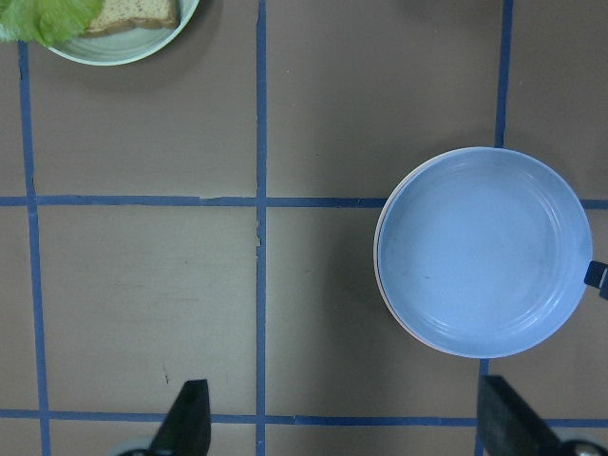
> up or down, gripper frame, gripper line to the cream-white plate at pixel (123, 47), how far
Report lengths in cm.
up: 20.4 cm
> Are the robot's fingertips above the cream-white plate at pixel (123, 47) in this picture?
no
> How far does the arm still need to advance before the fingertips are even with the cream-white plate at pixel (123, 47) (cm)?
about 29.7 cm
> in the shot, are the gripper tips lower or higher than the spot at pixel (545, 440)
higher
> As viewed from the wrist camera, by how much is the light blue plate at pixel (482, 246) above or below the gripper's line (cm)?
up: 0.6 cm
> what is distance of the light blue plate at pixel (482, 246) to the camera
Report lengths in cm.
about 45.6 cm
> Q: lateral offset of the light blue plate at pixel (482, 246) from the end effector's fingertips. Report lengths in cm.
right: 16.7 cm
